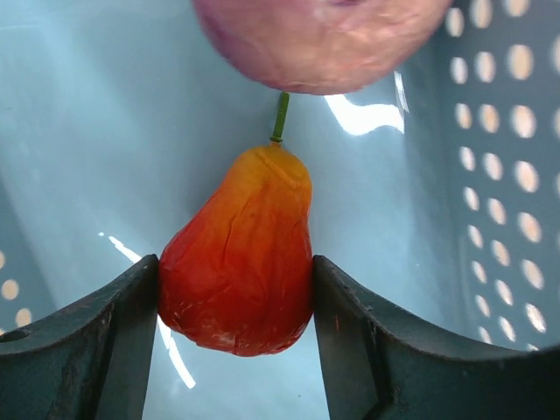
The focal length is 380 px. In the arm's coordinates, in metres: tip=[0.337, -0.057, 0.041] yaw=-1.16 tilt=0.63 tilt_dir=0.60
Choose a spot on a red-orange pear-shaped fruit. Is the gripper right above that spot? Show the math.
Red-orange pear-shaped fruit: pixel (235, 260)
Where the gripper would land: (237, 264)
Gap right in the picture ≈ 0.003 m
Gap up in the picture ≈ 0.012 m
Picture right, in the arm's axes = (cos(yaw), sin(yaw)) = (cos(-1.16), sin(-1.16)) = (0.399, -0.917)
Picture up, in the arm's axes = (-sin(yaw), cos(yaw)) = (0.917, 0.399)
Move = gap right × picture right + gap up × picture up = 0.003 × (0.399, -0.917) + 0.012 × (0.917, 0.399) = (0.012, 0.002) m
New position = tip + move = (0.337, -0.057) + (0.012, 0.002) = (0.349, -0.055) m
Length of the move = √(0.012² + 0.002²) = 0.012 m
Lined up (within 0.02 m)? 0.012 < 0.02, so yes
